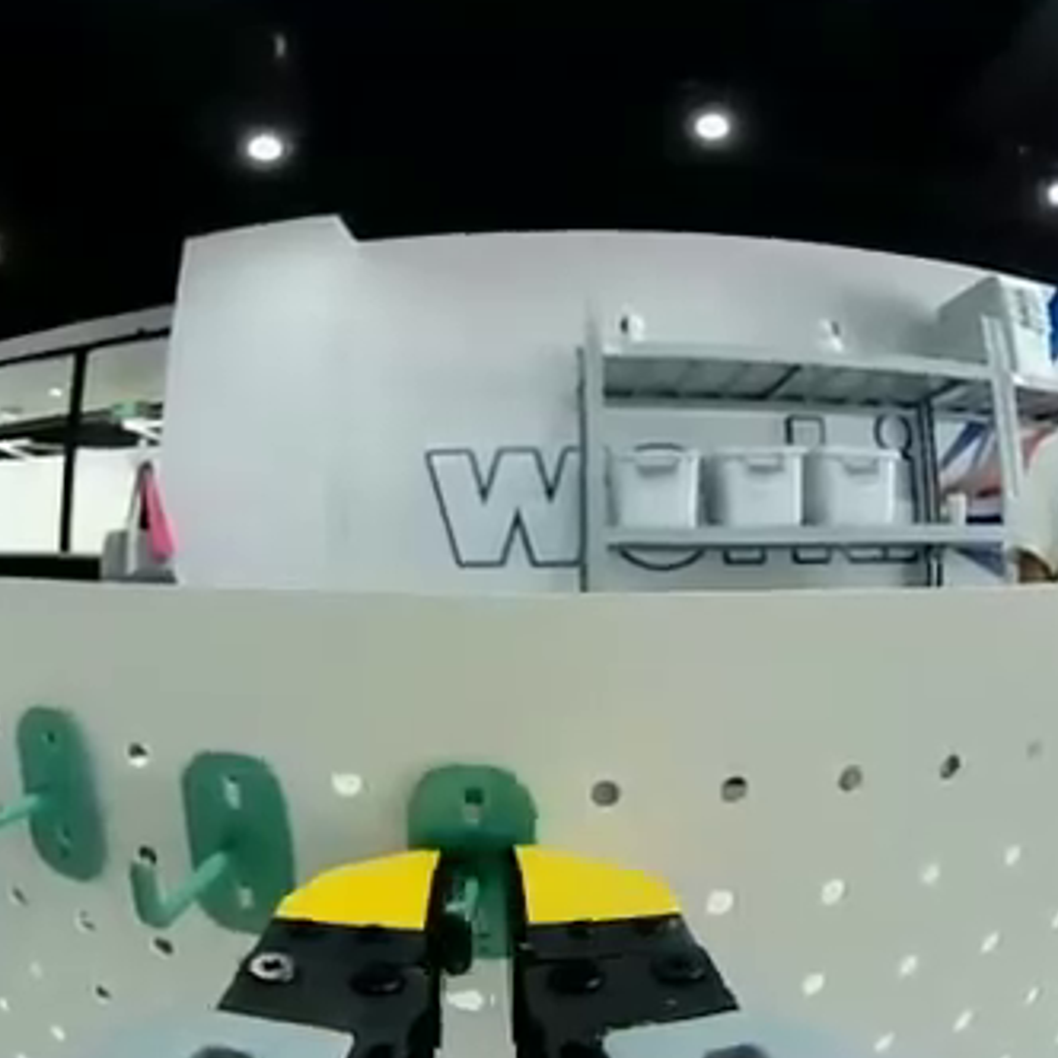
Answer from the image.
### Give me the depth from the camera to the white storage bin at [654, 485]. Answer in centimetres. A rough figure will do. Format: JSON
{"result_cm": 196}

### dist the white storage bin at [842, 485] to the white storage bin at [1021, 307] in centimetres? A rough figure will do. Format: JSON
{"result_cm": 124}

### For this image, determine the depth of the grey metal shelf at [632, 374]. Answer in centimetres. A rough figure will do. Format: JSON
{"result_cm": 213}

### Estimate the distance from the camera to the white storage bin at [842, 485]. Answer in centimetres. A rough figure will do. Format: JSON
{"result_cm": 186}

